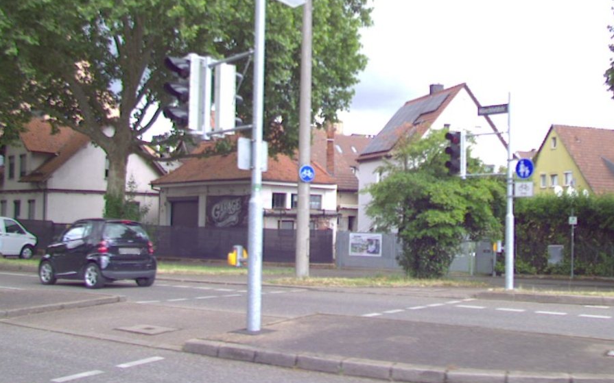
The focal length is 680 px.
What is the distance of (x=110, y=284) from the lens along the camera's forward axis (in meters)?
14.6

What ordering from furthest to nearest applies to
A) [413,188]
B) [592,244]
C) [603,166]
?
[603,166] > [592,244] > [413,188]

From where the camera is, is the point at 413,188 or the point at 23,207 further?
the point at 23,207

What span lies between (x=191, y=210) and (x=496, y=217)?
20.1 meters

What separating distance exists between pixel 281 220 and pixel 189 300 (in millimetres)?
20378

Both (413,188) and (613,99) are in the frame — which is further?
(613,99)

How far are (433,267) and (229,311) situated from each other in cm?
1210

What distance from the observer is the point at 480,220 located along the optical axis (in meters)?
21.9

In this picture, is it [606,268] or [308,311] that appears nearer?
[308,311]

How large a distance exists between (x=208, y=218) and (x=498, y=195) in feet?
60.8

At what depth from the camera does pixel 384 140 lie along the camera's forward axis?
2301 cm

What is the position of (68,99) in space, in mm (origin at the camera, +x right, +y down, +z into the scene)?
(-9545, -3595, 28105)

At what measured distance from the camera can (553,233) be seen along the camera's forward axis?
28.5 m

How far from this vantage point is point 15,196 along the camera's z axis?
4117 cm

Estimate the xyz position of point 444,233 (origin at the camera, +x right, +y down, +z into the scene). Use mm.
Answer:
(4183, 1238, 20633)

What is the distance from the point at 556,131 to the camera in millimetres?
56068

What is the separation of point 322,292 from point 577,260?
17.6 meters

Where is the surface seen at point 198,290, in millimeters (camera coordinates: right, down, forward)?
(-2534, 2263, 16242)

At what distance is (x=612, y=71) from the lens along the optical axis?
26.2 m

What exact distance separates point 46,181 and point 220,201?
392 inches

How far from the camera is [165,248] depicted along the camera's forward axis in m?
15.0

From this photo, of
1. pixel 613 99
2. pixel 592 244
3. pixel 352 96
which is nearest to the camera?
pixel 352 96

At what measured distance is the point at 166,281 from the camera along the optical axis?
15081 mm
